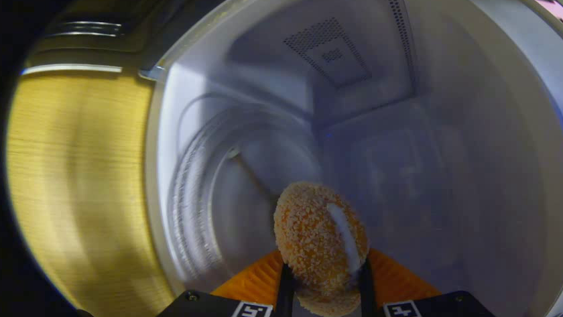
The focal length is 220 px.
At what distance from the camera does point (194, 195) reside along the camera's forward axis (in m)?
0.128

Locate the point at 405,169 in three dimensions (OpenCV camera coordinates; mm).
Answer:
(204, 21, 313)

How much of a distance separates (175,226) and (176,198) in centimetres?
2.0

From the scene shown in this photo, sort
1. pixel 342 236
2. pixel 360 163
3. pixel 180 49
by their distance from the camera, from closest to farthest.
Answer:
pixel 342 236
pixel 180 49
pixel 360 163

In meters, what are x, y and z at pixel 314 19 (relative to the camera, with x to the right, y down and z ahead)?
(0.018, -0.122, 0.132)

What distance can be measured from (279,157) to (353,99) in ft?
0.536

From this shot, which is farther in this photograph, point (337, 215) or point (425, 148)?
point (425, 148)

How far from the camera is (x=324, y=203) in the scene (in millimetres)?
114

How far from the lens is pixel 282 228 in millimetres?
117

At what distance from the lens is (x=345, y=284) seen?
94 mm

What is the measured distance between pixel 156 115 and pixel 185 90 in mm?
31

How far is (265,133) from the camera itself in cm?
20.2

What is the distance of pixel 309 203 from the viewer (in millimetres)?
115

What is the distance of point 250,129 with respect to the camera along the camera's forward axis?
7.37 inches

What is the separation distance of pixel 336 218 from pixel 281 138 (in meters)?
0.133

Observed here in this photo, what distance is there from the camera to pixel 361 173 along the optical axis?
0.360 m

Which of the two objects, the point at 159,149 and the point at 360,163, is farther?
the point at 360,163
